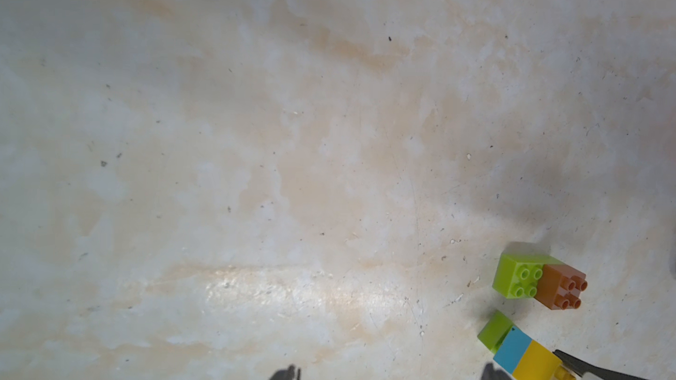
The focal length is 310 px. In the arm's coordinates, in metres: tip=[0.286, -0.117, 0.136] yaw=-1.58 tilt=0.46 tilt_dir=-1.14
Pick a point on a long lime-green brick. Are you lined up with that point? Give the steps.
Long lime-green brick: at (519, 274)
Going straight down, the gripper lands at: (301, 231)
Error right in the image ~ 0.172 m
Error up in the image ~ -0.054 m
Image right, in the arm's axes = (cos(yaw), sin(yaw)) = (cos(-1.58), sin(-1.58)) = (-0.009, -1.000)
Image up, in the arm's axes = (-sin(yaw), cos(yaw)) = (1.000, -0.009)
Move = error right * image right + error up * image up = 0.172 * (-0.009, -1.000) + (-0.054) * (1.000, -0.009) = (-0.056, -0.172) m
Goal = tip + move = (0.286, -0.117) + (-0.056, -0.172) = (0.230, -0.289) m
Distance to move = sqrt((-0.056)**2 + (-0.172)**2) = 0.181 m
Lined up (within 0.02 m)? 0.181 >= 0.02, so no
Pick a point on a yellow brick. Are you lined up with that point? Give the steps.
Yellow brick: at (536, 365)
Going straight down, the gripper lands at: (301, 231)
Error right in the image ~ 0.156 m
Error up in the image ~ -0.105 m
Image right, in the arm's axes = (cos(yaw), sin(yaw)) = (cos(-1.58), sin(-1.58)) = (-0.009, -1.000)
Image up, in the arm's axes = (-sin(yaw), cos(yaw)) = (1.000, -0.009)
Move = error right * image right + error up * image up = 0.156 * (-0.009, -1.000) + (-0.105) * (1.000, -0.009) = (-0.106, -0.155) m
Goal = tip + move = (0.286, -0.117) + (-0.106, -0.155) = (0.180, -0.272) m
Distance to move = sqrt((-0.106)**2 + (-0.155)**2) = 0.188 m
Lined up (within 0.02 m)? 0.188 >= 0.02, so no
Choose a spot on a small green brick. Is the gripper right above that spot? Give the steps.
Small green brick: at (494, 331)
Going straight down, the gripper lands at: (301, 231)
Error right in the image ~ 0.163 m
Error up in the image ~ -0.114 m
Image right, in the arm's axes = (cos(yaw), sin(yaw)) = (cos(-1.58), sin(-1.58)) = (-0.009, -1.000)
Image up, in the arm's axes = (-sin(yaw), cos(yaw)) = (1.000, -0.009)
Move = error right * image right + error up * image up = 0.163 * (-0.009, -1.000) + (-0.114) * (1.000, -0.009) = (-0.115, -0.162) m
Goal = tip + move = (0.286, -0.117) + (-0.115, -0.162) = (0.171, -0.279) m
Distance to move = sqrt((-0.115)**2 + (-0.162)**2) = 0.199 m
Lined up (within 0.02 m)? 0.199 >= 0.02, so no
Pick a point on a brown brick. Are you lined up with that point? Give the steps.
Brown brick: at (561, 285)
Going straight down, the gripper lands at: (301, 231)
Error right in the image ~ 0.202 m
Error up in the image ~ -0.062 m
Image right, in the arm's axes = (cos(yaw), sin(yaw)) = (cos(-1.58), sin(-1.58)) = (-0.009, -1.000)
Image up, in the arm's axes = (-sin(yaw), cos(yaw)) = (1.000, -0.009)
Move = error right * image right + error up * image up = 0.202 * (-0.009, -1.000) + (-0.062) * (1.000, -0.009) = (-0.064, -0.201) m
Goal = tip + move = (0.286, -0.117) + (-0.064, -0.201) = (0.222, -0.318) m
Distance to move = sqrt((-0.064)**2 + (-0.201)**2) = 0.211 m
Lined up (within 0.02 m)? 0.211 >= 0.02, so no
